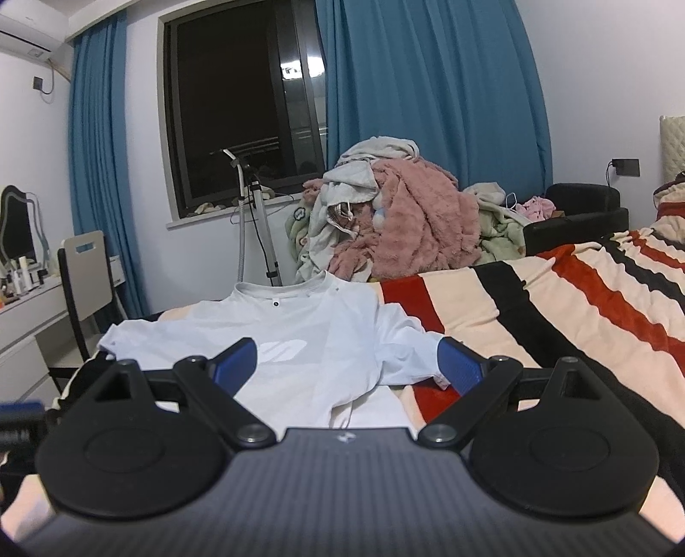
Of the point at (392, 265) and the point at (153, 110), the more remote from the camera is the point at (153, 110).
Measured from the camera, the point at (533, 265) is 0.7 m away.
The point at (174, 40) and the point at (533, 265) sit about 2.4 m from each other.
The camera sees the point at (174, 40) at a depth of 1.5 m.
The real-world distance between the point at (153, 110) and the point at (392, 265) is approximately 1.8 m.
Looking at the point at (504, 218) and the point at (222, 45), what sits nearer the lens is the point at (504, 218).
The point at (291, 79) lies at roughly 1.7 m from the camera.
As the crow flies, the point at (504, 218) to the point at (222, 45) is 2.0 m.
